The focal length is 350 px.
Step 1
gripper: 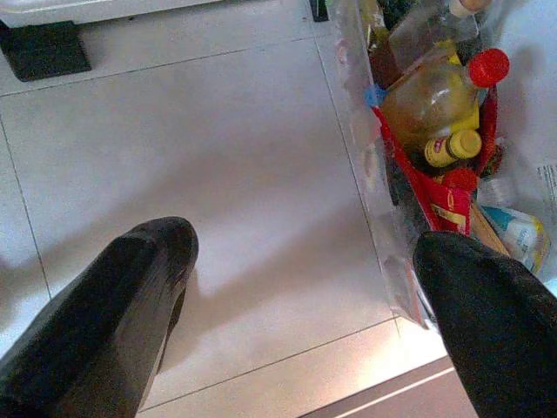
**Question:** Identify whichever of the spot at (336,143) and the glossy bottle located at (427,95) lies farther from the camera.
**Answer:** the spot at (336,143)

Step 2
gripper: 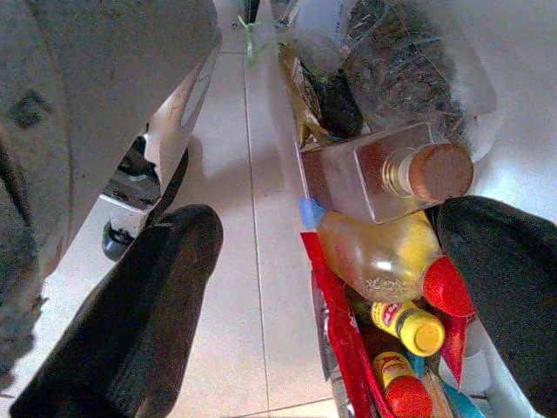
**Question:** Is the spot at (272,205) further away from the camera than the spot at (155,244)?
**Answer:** yes

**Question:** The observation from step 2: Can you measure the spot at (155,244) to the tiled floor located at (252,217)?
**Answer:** 56.0 cm

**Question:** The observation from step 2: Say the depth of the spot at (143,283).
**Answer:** 6.3 cm

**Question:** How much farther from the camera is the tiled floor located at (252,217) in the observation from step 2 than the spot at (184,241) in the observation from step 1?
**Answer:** 53.7 cm

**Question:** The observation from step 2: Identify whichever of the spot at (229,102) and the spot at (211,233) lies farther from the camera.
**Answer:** the spot at (229,102)

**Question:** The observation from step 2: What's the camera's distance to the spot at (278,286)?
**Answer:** 63.5 cm

